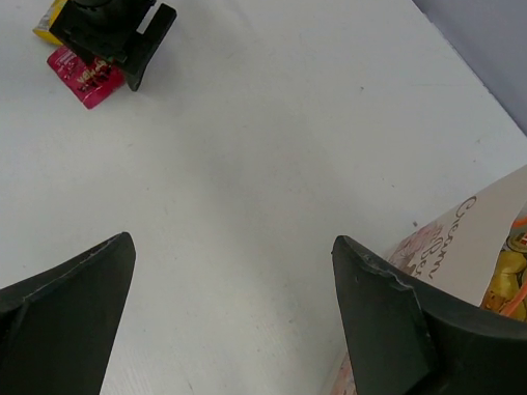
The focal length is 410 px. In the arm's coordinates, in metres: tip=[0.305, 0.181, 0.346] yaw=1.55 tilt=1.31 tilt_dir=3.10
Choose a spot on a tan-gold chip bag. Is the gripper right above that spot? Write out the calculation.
Tan-gold chip bag: pixel (520, 261)
Going straight down, the gripper lands at: (225, 336)
Gap right in the image ≈ 0.202 m
Gap up in the image ≈ 0.031 m
Image right, in the arm's axes = (cos(yaw), sin(yaw)) = (cos(1.55), sin(1.55)) = (0.021, 1.000)
Image up, in the arm's axes = (-sin(yaw), cos(yaw)) = (-1.000, 0.021)
Move = gap right × image right + gap up × image up = 0.202 × (0.021, 1.000) + 0.031 × (-1.000, 0.021) = (-0.027, 0.203) m
New position = tip + move = (0.305, 0.181) + (-0.027, 0.203) = (0.278, 0.384) m
Distance to move = √((-0.027)² + 0.203²) = 0.205 m
Lined up (within 0.02 m)? 0.205 ≥ 0.02, so no
